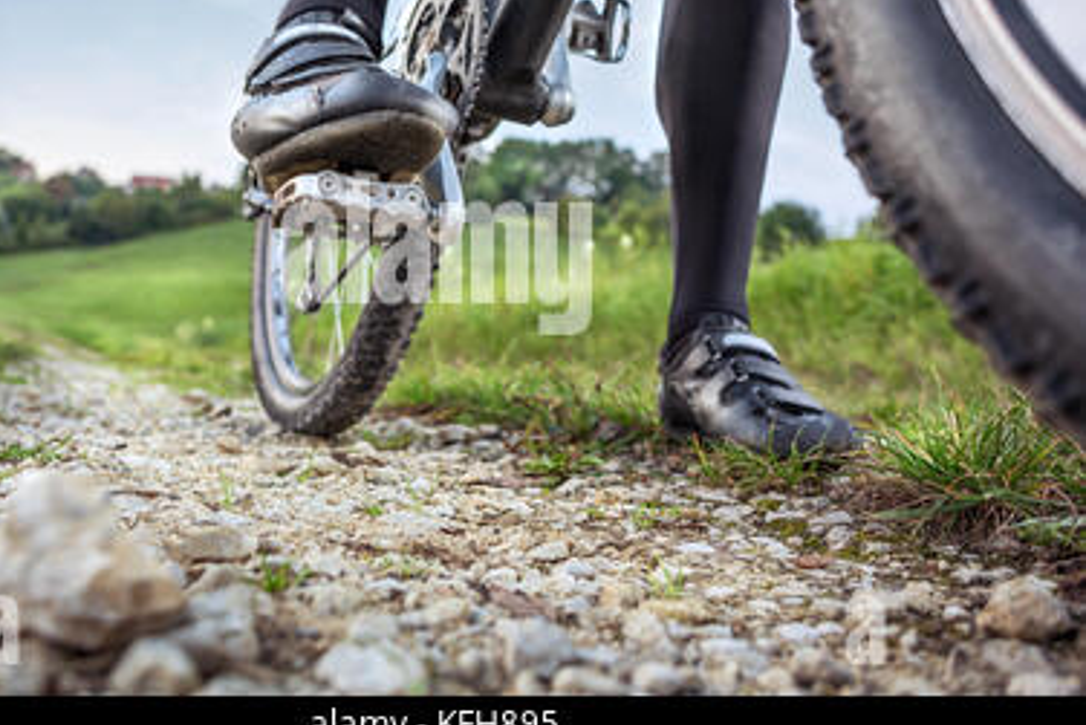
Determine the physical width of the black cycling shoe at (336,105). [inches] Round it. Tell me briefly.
Around 4 inches, I'd say.

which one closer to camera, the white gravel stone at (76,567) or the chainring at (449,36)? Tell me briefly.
The white gravel stone is in front.

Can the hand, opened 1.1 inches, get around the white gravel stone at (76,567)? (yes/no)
no

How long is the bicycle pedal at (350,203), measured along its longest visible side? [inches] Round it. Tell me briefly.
About 4 inches.

